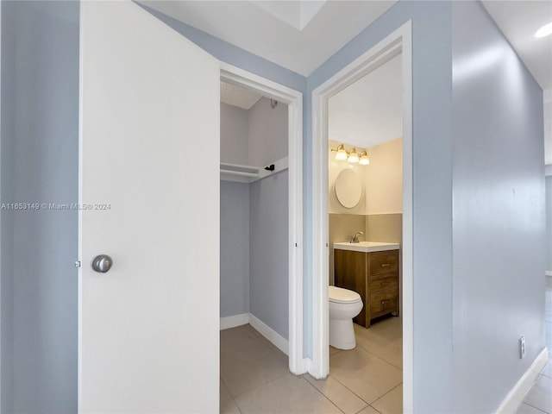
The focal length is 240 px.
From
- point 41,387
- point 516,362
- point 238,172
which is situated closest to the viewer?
point 41,387

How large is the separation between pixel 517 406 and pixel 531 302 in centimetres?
69

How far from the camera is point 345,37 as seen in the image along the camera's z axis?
1.47m

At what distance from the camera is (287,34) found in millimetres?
1456

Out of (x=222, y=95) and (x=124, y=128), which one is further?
(x=222, y=95)

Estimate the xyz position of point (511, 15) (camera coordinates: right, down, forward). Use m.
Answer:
(1.28, -1.04, 1.29)

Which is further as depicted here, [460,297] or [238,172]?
[238,172]

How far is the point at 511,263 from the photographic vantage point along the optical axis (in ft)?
4.72

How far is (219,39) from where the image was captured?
1485 mm

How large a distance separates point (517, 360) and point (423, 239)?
1.26 metres

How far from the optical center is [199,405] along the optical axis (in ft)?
4.01

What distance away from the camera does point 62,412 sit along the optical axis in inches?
40.1

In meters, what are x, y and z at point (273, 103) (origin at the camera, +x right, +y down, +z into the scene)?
(-0.02, -1.00, 2.31)

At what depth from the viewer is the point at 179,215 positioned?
117cm

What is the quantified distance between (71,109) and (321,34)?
1.40 meters

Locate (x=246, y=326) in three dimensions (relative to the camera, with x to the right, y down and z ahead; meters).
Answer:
(-0.32, 1.29, 2.57)

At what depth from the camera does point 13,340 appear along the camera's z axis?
936mm

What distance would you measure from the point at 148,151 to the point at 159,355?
3.10 ft

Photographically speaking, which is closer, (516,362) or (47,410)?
(47,410)

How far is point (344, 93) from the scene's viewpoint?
2158mm

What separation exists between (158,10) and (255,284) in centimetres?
231

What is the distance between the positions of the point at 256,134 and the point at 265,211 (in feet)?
2.92

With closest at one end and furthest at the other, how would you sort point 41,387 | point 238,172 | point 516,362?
point 41,387 < point 516,362 < point 238,172
